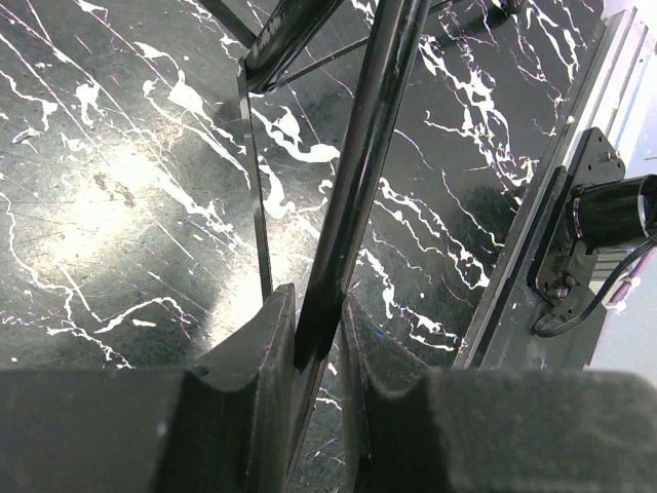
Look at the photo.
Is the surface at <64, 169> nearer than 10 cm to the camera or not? No
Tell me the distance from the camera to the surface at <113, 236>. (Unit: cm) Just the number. 20.0
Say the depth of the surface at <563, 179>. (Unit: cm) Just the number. 38.6
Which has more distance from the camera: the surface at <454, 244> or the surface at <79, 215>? surface at <454, 244>
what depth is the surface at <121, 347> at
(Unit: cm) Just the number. 19.8
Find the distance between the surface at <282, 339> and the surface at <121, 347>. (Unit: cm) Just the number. 13.7
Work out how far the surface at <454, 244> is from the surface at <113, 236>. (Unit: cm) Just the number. 23.4
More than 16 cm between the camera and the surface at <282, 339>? No
